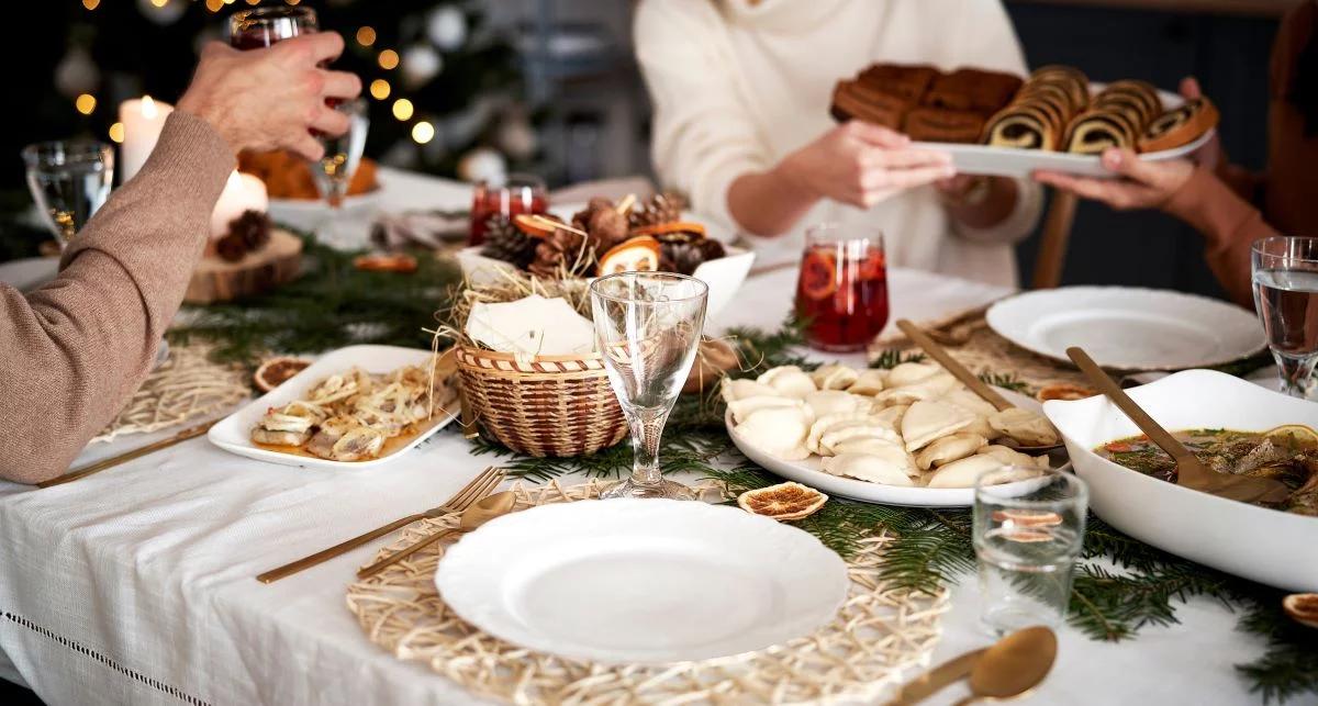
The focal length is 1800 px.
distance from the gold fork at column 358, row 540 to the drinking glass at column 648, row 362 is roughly 0.23 meters
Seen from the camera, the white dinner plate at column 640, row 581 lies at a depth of 1.17 meters.
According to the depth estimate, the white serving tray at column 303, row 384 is 1.52 meters from the camera.
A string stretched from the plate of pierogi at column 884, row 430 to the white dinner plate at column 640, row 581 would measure 0.26 meters.
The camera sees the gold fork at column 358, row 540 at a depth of 1.24 meters.
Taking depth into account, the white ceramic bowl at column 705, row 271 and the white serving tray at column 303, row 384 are 0.35 meters apart.
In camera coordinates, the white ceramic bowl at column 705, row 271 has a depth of 1.54 meters.
